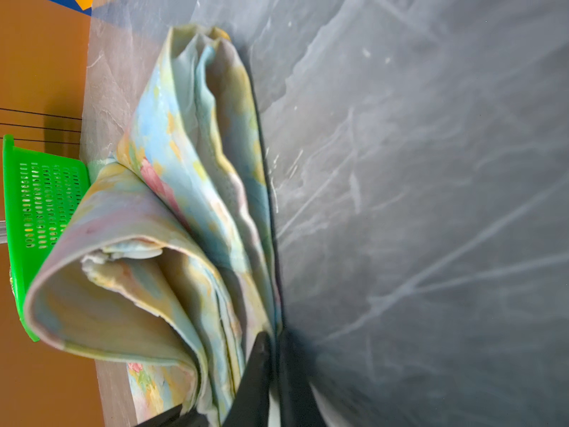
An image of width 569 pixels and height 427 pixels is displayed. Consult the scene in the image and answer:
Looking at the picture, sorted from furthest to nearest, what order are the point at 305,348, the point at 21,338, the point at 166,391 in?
the point at 21,338
the point at 166,391
the point at 305,348

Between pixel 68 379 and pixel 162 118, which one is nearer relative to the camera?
pixel 162 118

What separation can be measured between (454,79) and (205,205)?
0.087 metres

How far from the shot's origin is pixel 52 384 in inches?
22.67

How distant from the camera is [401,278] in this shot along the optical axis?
0.066 meters

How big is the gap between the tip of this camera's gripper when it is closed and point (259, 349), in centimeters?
1.5

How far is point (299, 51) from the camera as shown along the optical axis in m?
0.081

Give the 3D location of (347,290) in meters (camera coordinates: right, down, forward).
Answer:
(0.020, 0.023, 0.078)

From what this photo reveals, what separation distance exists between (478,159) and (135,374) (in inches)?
10.06

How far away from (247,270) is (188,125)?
5.9 cm

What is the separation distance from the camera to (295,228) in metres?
0.090

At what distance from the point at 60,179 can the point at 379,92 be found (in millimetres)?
495

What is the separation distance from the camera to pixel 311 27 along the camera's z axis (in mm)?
77

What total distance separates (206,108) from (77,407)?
859 mm

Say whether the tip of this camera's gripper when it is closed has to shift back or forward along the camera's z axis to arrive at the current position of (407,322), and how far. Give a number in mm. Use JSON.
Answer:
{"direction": "back", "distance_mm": 29}

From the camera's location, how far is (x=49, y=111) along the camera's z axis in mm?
420

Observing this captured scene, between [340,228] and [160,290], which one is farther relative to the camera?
[160,290]

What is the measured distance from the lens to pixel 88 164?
1.330 ft

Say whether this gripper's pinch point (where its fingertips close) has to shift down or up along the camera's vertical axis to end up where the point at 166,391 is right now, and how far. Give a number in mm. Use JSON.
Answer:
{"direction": "down", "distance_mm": 58}

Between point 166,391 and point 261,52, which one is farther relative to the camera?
point 166,391

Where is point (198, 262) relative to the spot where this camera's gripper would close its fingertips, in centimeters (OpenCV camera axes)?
(-3.1, -2.9, 0.3)

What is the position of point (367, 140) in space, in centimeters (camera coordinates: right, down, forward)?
(2.3, -1.9, 6.9)

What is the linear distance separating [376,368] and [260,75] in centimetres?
10.4

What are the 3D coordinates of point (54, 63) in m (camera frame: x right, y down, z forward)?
(-0.367, -0.225, 0.359)

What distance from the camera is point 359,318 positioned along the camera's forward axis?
0.249 ft

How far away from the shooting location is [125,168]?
14.1cm

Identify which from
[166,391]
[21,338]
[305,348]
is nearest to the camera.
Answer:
[305,348]
